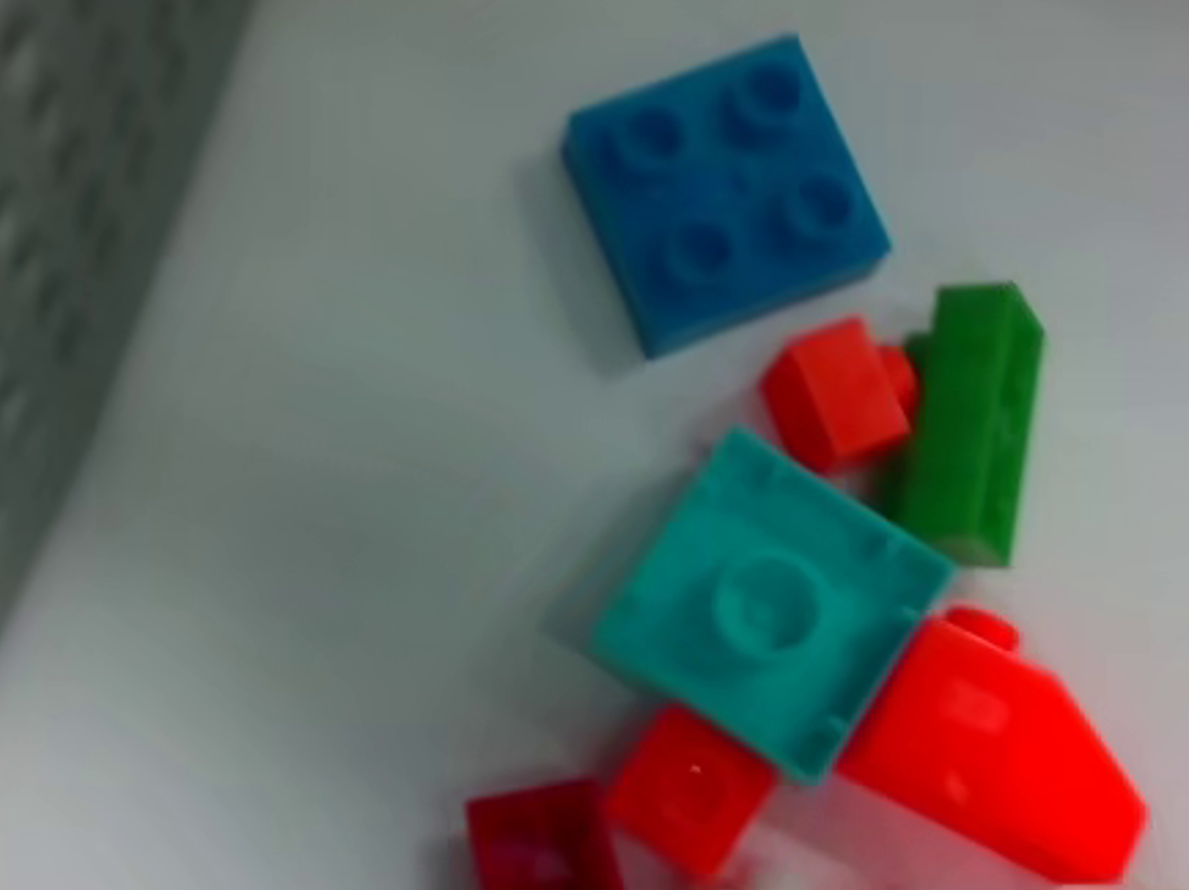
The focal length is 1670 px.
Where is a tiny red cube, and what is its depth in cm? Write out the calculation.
Position in the image: (841, 394)
Opposite edges: (774, 424), (911, 366)
Apparent size = sqrt((911 - 774)^2 + (424 - 366)^2) = 149 px
True size: about 1.7 cm
Depth = focal length * true size / apparent size = 1670 * 1.7 / 149 = 19.1 cm
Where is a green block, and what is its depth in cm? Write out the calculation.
Position in the image: (956, 484)
Opposite edges: (944, 550), (985, 286)
Apparent size = sqrt((985 - 944)^2 + (550 - 286)^2) = 267 px
True size: about 3.2 cm
Depth = focal length * true size / apparent size = 1670 * 3.2 / 267 = 20.0 cm
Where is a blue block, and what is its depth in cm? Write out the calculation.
Position in the image: (726, 196)
Opposite edges: (599, 241), (844, 145)
Apparent size = sqrt((844 - 599)^2 + (241 - 145)^2) = 263 px
True size: about 3.1 cm
Depth = focal length * true size / apparent size = 1670 * 3.1 / 263 = 19.7 cm
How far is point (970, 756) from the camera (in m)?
0.187
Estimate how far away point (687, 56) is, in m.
0.216
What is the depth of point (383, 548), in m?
0.203
